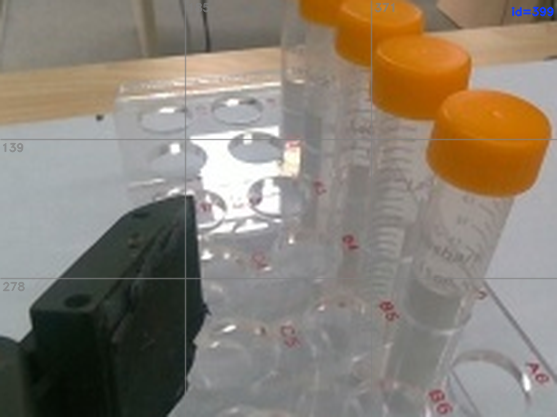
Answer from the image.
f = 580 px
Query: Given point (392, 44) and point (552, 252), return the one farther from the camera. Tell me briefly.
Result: Given point (392, 44) and point (552, 252), the farther one from the lens is point (552, 252).
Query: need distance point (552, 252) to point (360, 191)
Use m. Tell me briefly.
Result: A straight line from point (552, 252) to point (360, 191) would be 0.135 m long.
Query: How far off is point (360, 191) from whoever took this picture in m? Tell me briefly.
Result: Measured from the camera, point (360, 191) is 0.161 m away.
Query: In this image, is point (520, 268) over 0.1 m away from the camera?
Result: yes
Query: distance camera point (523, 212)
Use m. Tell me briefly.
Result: The range from the camera to point (523, 212) is 0.269 m.
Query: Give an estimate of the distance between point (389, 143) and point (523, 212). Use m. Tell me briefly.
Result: Going straight from point (389, 143) to point (523, 212) covers 0.170 m.
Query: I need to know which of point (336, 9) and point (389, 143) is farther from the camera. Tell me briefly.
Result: Checking point (336, 9) against point (389, 143), the farther from the camera turns out to be point (336, 9).
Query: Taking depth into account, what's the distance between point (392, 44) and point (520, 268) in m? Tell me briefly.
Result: Taking depth into account, point (392, 44) and point (520, 268) are 0.154 m apart.
